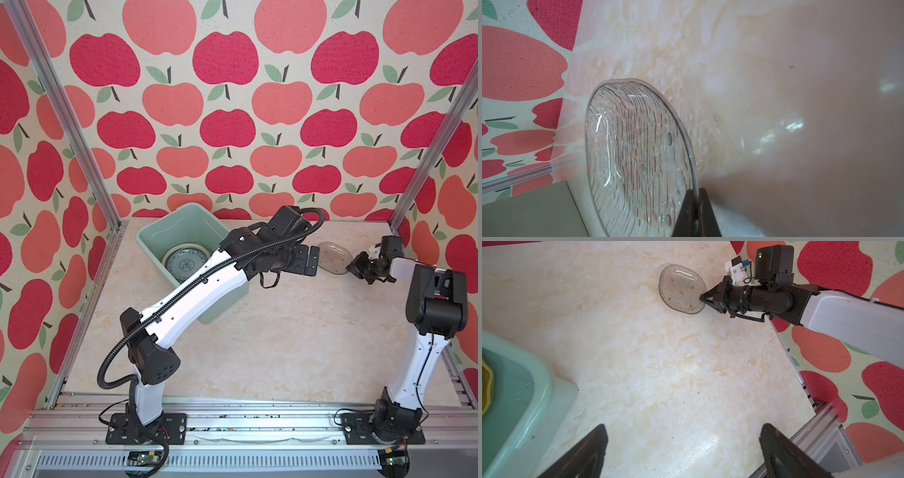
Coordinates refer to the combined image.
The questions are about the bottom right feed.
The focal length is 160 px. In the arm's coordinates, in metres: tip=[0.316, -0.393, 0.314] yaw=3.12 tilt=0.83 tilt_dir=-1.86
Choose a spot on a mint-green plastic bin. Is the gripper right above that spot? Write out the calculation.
Mint-green plastic bin: at (535, 378)
Where the gripper would land: (646, 406)
Offset right in the image ≈ -0.132 m
Offset up in the image ≈ 0.036 m
Image right, in the arm's axes = (cos(yaw), sin(yaw)) = (cos(3.12), sin(3.12)) = (-1.000, 0.022)
Image up, in the arm's axes = (-sin(yaw), cos(yaw)) = (-0.022, -1.000)
Move = offset right × image right + offset up × image up = -0.132 × (-1.000, 0.022) + 0.036 × (-0.022, -1.000) = (0.131, -0.039) m
Goal = tip + move = (0.316, -0.393) + (0.131, -0.039) = (0.447, -0.432) m
Distance to move = √(0.131² + (-0.039)²) = 0.137 m
Lined up (within 0.02 m)? 0.137 ≥ 0.02, so no
